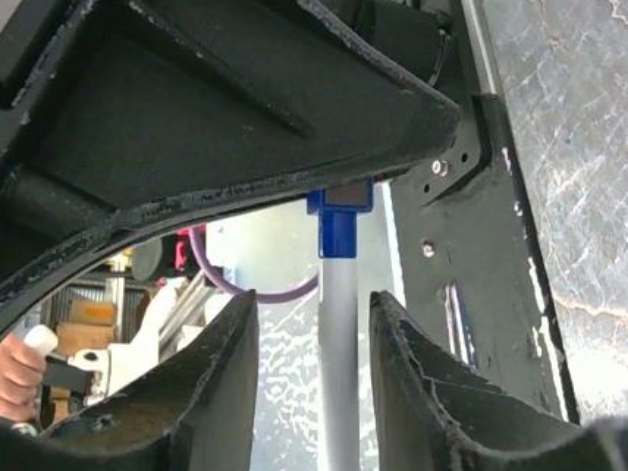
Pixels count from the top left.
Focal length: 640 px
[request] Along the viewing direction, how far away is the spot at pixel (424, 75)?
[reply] 41 cm.
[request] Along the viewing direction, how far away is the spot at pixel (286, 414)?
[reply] 59 cm.
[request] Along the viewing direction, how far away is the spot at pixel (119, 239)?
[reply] 12 cm.
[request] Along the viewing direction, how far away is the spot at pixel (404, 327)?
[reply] 12 cm.
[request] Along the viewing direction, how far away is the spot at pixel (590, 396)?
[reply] 29 cm.
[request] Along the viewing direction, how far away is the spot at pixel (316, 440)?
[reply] 53 cm.
